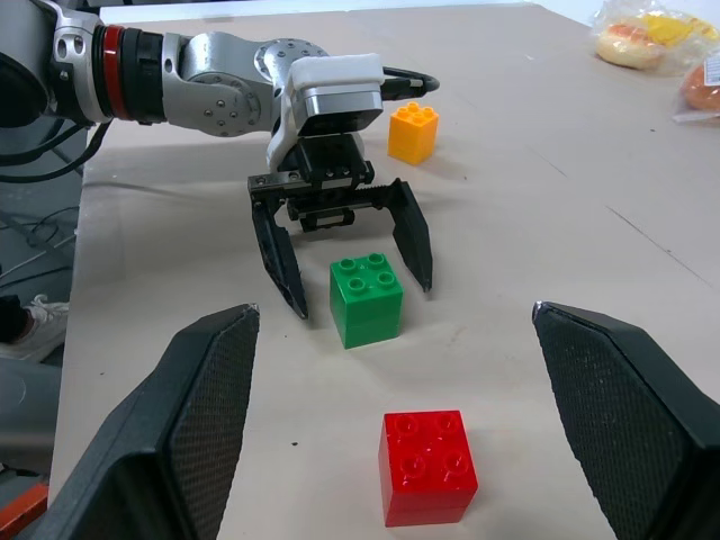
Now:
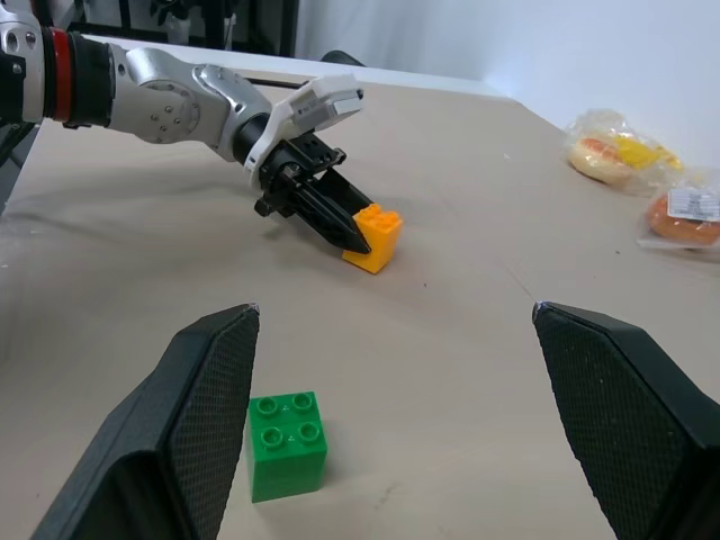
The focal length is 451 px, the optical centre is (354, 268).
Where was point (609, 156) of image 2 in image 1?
[638, 39]
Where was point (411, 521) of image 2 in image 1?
[479, 355]
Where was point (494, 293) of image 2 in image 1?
[531, 179]
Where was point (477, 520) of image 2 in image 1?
[537, 350]
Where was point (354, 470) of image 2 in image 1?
[425, 325]
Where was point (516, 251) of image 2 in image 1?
[549, 141]
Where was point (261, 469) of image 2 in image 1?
[350, 318]
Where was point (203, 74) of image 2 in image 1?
moved
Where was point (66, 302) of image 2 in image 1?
[155, 229]
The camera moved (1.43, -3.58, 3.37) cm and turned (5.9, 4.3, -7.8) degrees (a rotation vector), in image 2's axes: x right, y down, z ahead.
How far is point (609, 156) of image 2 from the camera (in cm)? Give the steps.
Same point in image 1: (638, 39)
Lens distortion: small
Corrected for the turn = (638, 39) rotated by (-5.9, -4.3, 7.8) degrees = (605, 137)
Shift in y = 137 - 156 = -19 px
Pixels from centre = 137 - 268 = -131 px
Depth = (focal length × move down - pixels from centre × move ahead) / shift = (451 × (-3.58) - (-131) × 3.37) / (-19) = (-1614.58 - (-441.47)) / (-19) = -1173.11 / (-19) = 61.7 cm
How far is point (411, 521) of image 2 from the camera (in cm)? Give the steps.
Same point in image 1: (479, 355)
Lens distortion: small
Corrected for the turn = (479, 355) rotated by (-5.9, -4.3, 7.8) degrees = (430, 417)
Shift in y = 417 - 521 = -104 px
Pixels from centre = 417 - 268 = 149 px
Depth = (focal length × move down - pixels from centre × move ahead) / shift = (451 × (-3.58) - 149 × 3.37) / (-104) = (-1614.58 - 502.13) / (-104) = -2116.71 / (-104) = 20.4 cm
